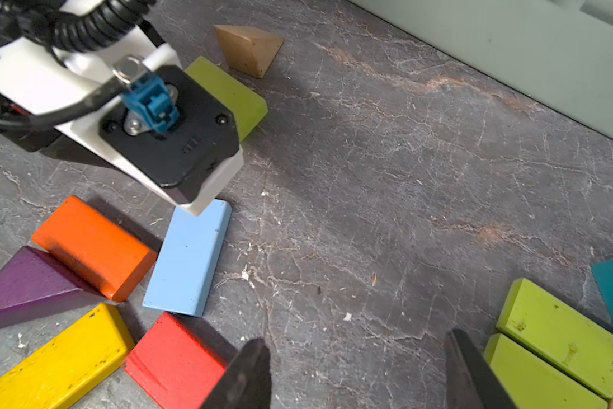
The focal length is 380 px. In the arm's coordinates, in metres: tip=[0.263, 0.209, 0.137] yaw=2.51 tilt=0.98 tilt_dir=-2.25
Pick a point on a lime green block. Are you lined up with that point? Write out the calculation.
Lime green block: pixel (540, 320)
Spot straight below the gripper: (340, 377)
Gap right in the picture ≈ 0.109 m
Gap up in the picture ≈ 0.025 m
Picture right, in the arm's axes = (cos(yaw), sin(yaw)) = (cos(2.51), sin(2.51)) = (-0.807, 0.590)
Picture up, in the arm's axes = (-sin(yaw), cos(yaw)) = (-0.590, -0.807)
Move = gap right × picture right + gap up × picture up = 0.109 × (-0.807, 0.590) + 0.025 × (-0.590, -0.807) = (-0.103, 0.044) m
Goal = tip + move = (0.263, 0.209) + (-0.103, 0.044) = (0.160, 0.253) m
Length of the move = √((-0.103)² + 0.044²) = 0.112 m
Lined up (within 0.02 m)? 0.112 ≥ 0.02, so no
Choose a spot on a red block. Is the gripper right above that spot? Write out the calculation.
Red block: pixel (170, 362)
Spot straight below the gripper: (340, 377)
Gap right in the picture ≈ -0.086 m
Gap up in the picture ≈ 0.005 m
Picture right, in the arm's axes = (cos(yaw), sin(yaw)) = (cos(2.51), sin(2.51)) = (-0.807, 0.590)
Picture up, in the arm's axes = (-sin(yaw), cos(yaw)) = (-0.590, -0.807)
Move = gap right × picture right + gap up × picture up = -0.086 × (-0.807, 0.590) + 0.005 × (-0.590, -0.807) = (0.066, -0.055) m
Goal = tip + move = (0.263, 0.209) + (0.066, -0.055) = (0.329, 0.154) m
Length of the move = √(0.066² + (-0.055)²) = 0.086 m
Lined up (within 0.02 m)? 0.086 ≥ 0.02, so no
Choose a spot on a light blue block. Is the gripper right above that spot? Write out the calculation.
Light blue block: pixel (178, 290)
Spot straight below the gripper: (340, 377)
Gap right in the picture ≈ -0.089 m
Gap up in the picture ≈ 0.038 m
Picture right, in the arm's axes = (cos(yaw), sin(yaw)) = (cos(2.51), sin(2.51)) = (-0.807, 0.590)
Picture up, in the arm's axes = (-sin(yaw), cos(yaw)) = (-0.590, -0.807)
Move = gap right × picture right + gap up × picture up = -0.089 × (-0.807, 0.590) + 0.038 × (-0.590, -0.807) = (0.049, -0.083) m
Goal = tip + move = (0.263, 0.209) + (0.049, -0.083) = (0.312, 0.126) m
Length of the move = √(0.049² + (-0.083)²) = 0.096 m
Lined up (within 0.02 m)? 0.096 ≥ 0.02, so no
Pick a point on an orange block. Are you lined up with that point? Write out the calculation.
Orange block: pixel (85, 241)
Spot straight below the gripper: (340, 377)
Gap right in the picture ≈ -0.145 m
Gap up in the picture ≈ 0.061 m
Picture right, in the arm's axes = (cos(yaw), sin(yaw)) = (cos(2.51), sin(2.51)) = (-0.807, 0.590)
Picture up, in the arm's axes = (-sin(yaw), cos(yaw)) = (-0.590, -0.807)
Move = gap right × picture right + gap up × picture up = -0.145 × (-0.807, 0.590) + 0.061 × (-0.590, -0.807) = (0.081, -0.135) m
Goal = tip + move = (0.263, 0.209) + (0.081, -0.135) = (0.344, 0.074) m
Length of the move = √(0.081² + (-0.135)²) = 0.157 m
Lined up (within 0.02 m)? 0.157 ≥ 0.02, so no
